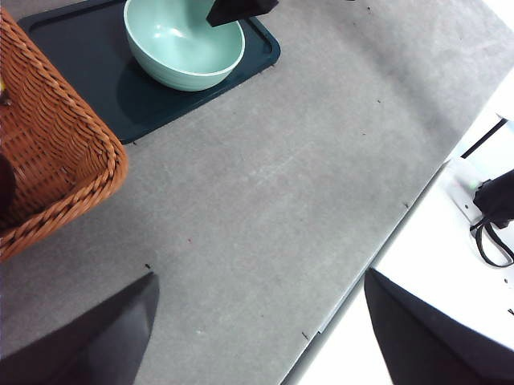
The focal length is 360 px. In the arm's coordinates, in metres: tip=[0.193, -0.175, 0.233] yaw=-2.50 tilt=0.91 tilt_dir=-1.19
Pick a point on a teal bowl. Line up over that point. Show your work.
Teal bowl: pixel (188, 55)
Spot straight below the gripper: (182, 351)
Gap right in the picture ≈ -0.028 m
Gap up in the picture ≈ 0.314 m
Picture right, in the arm's axes = (cos(yaw), sin(yaw)) = (cos(-2.50), sin(-2.50)) = (-0.801, -0.598)
Picture up, in the arm's axes = (-sin(yaw), cos(yaw)) = (0.598, -0.801)
Move = gap right × picture right + gap up × picture up = -0.028 × (-0.801, -0.598) + 0.314 × (0.598, -0.801) = (0.210, -0.235) m
Target = tip + move = (0.193, -0.175) + (0.210, -0.235) = (0.403, -0.410) m
Length of the move = √(0.210² + (-0.235)²) = 0.315 m
Lined up before the move (within 0.02 m)? 0.315 ≥ 0.02, so no
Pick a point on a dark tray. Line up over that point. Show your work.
Dark tray: pixel (81, 36)
Spot straight below the gripper: (182, 351)
Gap right in the picture ≈ -0.138 m
Gap up in the picture ≈ 0.299 m
Picture right, in the arm's axes = (cos(yaw), sin(yaw)) = (cos(-2.50), sin(-2.50)) = (-0.801, -0.598)
Picture up, in the arm's axes = (-sin(yaw), cos(yaw)) = (0.598, -0.801)
Move = gap right × picture right + gap up × picture up = -0.138 × (-0.801, -0.598) + 0.299 × (0.598, -0.801) = (0.289, -0.157) m
Target = tip + move = (0.193, -0.175) + (0.289, -0.157) = (0.482, -0.332) m
Length of the move = √(0.289² + (-0.157)²) = 0.329 m
Lined up before the move (within 0.02 m)? 0.329 ≥ 0.02, so no
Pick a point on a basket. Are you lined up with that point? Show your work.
Basket: pixel (68, 160)
Spot straight below the gripper: (182, 351)
Gap right in the picture ≈ -0.113 m
Gap up in the picture ≈ 0.142 m
Picture right, in the arm's axes = (cos(yaw), sin(yaw)) = (cos(-2.50), sin(-2.50)) = (-0.801, -0.598)
Picture up, in the arm's axes = (-sin(yaw), cos(yaw)) = (0.598, -0.801)
Move = gap right × picture right + gap up × picture up = -0.113 × (-0.801, -0.598) + 0.142 × (0.598, -0.801) = (0.175, -0.046) m
Target = tip + move = (0.193, -0.175) + (0.175, -0.046) = (0.368, -0.221) m
Length of the move = √(0.175² + (-0.046)²) = 0.181 m
Lined up (within 0.02 m)? 0.181 ≥ 0.02, so no
